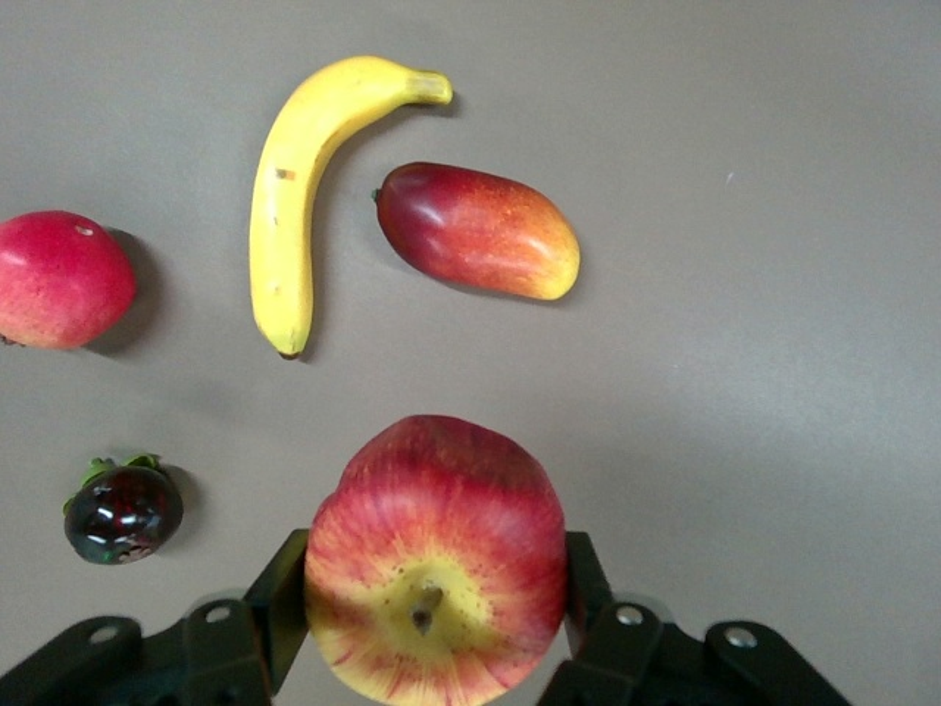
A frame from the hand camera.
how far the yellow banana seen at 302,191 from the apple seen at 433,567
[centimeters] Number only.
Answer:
26.0
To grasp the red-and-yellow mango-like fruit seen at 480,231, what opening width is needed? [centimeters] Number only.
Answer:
6.3
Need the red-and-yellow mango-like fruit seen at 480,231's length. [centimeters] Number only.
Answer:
11.6
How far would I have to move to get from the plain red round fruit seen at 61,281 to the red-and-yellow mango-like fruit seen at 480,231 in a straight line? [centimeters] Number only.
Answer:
22.8
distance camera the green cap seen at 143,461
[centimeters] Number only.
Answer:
37.0
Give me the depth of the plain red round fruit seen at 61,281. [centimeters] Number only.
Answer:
30.5
